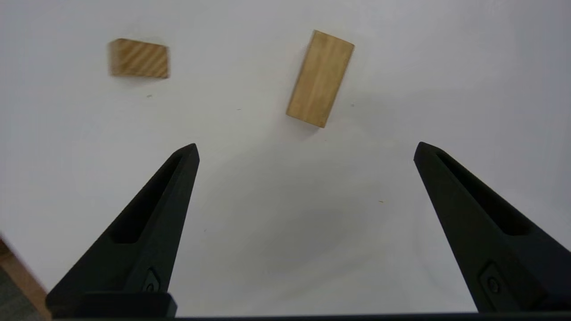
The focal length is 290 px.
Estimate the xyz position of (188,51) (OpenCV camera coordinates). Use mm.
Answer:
(-79, -89, 225)

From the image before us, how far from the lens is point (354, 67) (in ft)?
0.732

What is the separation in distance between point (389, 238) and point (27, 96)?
329 millimetres

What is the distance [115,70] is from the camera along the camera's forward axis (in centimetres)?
22.4

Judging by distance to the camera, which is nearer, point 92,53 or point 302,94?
point 302,94

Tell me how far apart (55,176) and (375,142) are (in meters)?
0.277

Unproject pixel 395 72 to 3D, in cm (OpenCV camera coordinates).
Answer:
(8.2, -7.2, 22.3)

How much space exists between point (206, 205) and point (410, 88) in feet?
0.636

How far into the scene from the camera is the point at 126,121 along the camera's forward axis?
23.8cm

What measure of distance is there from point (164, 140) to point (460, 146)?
9.58 inches

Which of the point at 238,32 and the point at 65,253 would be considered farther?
the point at 65,253

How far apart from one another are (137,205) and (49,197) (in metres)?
0.239

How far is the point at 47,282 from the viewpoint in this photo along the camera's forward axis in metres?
0.271

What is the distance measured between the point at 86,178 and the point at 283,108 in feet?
0.598

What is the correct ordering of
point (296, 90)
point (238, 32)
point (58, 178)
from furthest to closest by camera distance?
1. point (58, 178)
2. point (238, 32)
3. point (296, 90)

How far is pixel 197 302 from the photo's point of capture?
27.0cm

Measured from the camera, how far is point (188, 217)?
253 millimetres

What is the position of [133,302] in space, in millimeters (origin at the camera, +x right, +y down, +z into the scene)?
(-32, 28, 58)

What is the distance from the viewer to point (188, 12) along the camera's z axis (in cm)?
22.0

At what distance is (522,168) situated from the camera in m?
0.235

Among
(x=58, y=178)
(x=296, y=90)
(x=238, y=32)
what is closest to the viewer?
(x=296, y=90)

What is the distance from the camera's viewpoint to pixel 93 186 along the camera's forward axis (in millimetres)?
251

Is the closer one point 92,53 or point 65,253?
point 92,53
